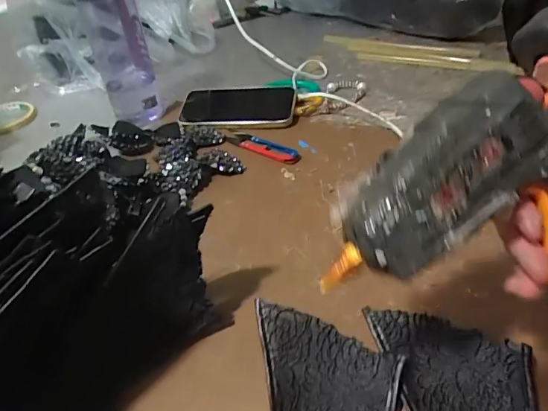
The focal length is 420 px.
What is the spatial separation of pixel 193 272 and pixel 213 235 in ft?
0.372

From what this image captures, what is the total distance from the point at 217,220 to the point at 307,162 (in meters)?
0.132

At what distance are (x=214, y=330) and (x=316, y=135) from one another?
29.6 cm

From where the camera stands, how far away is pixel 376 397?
0.265m

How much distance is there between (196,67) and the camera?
2.417 ft

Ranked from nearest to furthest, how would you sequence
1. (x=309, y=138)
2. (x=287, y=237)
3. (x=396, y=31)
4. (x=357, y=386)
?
(x=357, y=386), (x=287, y=237), (x=309, y=138), (x=396, y=31)

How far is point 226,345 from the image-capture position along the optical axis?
31.0cm

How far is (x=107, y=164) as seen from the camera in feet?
1.471

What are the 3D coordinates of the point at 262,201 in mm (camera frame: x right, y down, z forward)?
(-12, -4, 443)

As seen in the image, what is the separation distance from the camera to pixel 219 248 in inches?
15.30

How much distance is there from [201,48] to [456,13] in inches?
16.94

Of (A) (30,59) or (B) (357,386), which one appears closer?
(B) (357,386)

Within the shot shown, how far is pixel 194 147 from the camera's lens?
0.518 metres

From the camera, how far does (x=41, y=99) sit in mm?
705

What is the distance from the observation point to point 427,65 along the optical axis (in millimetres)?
656

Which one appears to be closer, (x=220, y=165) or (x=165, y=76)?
(x=220, y=165)

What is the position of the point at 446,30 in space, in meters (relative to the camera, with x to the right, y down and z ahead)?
(0.284, -0.289, 0.687)

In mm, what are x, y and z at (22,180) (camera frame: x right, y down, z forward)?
(-193, -19, 320)

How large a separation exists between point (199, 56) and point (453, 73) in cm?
43.4

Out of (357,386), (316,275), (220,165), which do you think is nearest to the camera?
(357,386)

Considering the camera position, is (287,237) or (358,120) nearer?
(287,237)

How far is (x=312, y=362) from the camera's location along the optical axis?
11.06 inches
